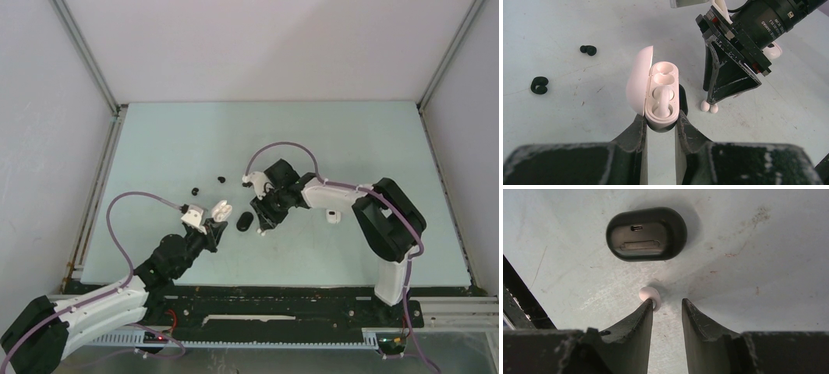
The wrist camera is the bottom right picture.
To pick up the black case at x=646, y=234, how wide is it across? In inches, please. Looks like 1.5 inches.
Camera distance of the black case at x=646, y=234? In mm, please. Roughly 120 millimeters from the viewpoint.
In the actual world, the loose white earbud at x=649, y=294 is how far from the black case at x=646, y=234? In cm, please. Approximately 5.8 centimeters.
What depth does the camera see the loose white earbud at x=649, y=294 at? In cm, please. Around 15.5 centimeters.
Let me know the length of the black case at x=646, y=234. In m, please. I'd say 0.065 meters.
